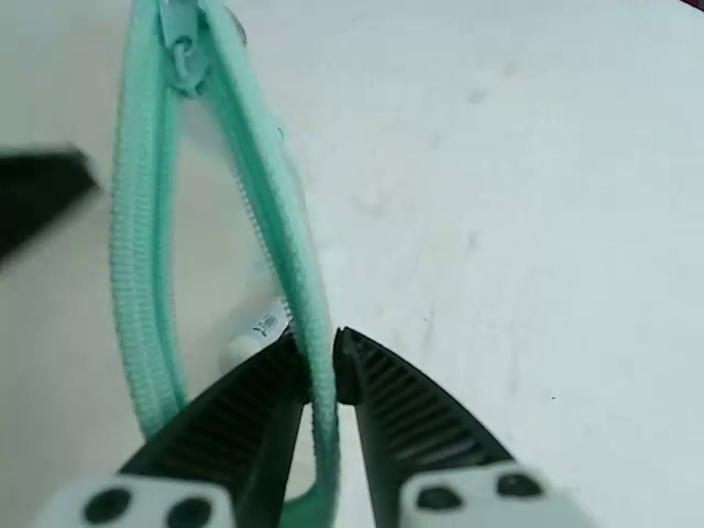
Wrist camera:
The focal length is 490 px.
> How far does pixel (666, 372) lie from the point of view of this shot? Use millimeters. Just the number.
336
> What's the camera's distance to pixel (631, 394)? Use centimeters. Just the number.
33.0
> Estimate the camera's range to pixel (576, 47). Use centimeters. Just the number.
35.4
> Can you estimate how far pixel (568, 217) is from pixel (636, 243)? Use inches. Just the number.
2.0
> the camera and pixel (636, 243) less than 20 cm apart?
Nope
